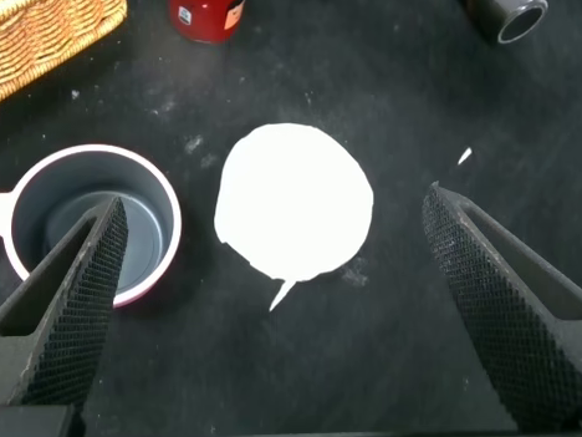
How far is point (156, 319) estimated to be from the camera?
0.239 metres

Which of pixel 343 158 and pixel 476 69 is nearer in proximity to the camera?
pixel 343 158

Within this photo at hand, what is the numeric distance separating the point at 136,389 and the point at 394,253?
203 millimetres

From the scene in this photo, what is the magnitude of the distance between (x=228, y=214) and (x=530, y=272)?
19.4 cm

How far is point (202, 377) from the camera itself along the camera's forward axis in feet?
0.779

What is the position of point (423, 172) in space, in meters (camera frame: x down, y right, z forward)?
(-0.038, 0.108, 0.348)

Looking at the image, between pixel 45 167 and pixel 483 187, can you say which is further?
pixel 483 187

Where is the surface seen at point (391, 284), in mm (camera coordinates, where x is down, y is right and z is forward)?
(48, 72, 303)

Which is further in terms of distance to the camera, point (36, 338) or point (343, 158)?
point (343, 158)

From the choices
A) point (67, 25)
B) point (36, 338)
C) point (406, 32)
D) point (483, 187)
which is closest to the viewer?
point (36, 338)

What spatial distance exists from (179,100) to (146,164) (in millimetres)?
97

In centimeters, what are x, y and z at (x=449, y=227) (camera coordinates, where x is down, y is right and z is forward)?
(0.2, 4.2, 11.3)

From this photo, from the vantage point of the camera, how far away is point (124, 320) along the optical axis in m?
0.233

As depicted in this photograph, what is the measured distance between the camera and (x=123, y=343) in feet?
0.749

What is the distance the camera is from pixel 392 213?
12.74 inches

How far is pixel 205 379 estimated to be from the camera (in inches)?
9.37

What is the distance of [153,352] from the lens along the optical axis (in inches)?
9.16

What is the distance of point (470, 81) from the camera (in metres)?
0.400

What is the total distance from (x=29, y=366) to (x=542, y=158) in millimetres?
442

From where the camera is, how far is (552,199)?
386 mm

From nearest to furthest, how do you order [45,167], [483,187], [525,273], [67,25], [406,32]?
1. [525,273]
2. [45,167]
3. [67,25]
4. [483,187]
5. [406,32]

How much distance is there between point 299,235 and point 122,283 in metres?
0.114

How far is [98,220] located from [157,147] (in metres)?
0.194
